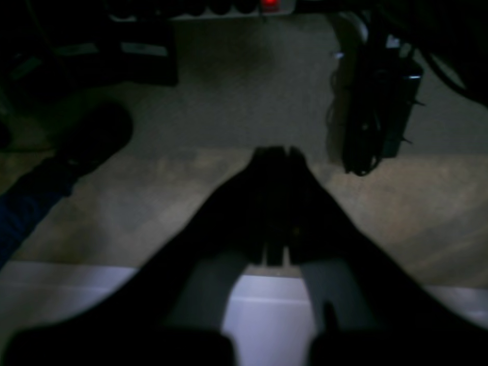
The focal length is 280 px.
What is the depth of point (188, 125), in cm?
71.5
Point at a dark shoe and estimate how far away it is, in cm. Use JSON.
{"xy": [101, 136], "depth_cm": 68.2}
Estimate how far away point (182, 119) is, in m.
0.71
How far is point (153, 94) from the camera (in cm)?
67.0
